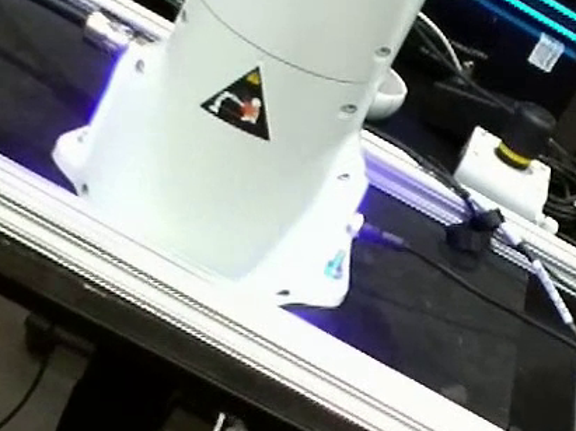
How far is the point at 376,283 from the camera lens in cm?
65.5

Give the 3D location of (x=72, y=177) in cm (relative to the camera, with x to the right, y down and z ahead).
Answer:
(-11.7, -2.0, 60.7)

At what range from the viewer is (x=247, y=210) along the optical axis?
55.4 centimetres

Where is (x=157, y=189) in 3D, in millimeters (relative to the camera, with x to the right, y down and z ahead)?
(-66, -12, 560)

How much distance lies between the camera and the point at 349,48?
1.687 feet

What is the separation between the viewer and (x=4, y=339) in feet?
5.258

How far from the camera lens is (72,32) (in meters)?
0.738

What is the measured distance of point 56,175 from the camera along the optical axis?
24.06 inches

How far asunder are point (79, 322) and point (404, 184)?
28.5cm

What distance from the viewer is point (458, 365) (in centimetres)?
61.5

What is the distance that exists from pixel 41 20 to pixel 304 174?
273 millimetres

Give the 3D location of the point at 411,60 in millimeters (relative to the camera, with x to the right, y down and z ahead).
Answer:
(117, -144, 976)

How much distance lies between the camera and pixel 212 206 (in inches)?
21.78

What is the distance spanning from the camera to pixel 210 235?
56.0cm

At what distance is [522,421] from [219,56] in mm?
276

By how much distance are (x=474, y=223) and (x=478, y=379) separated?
0.511 ft

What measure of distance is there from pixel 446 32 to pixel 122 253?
58.5 cm

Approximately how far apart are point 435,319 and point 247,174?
6.97 inches
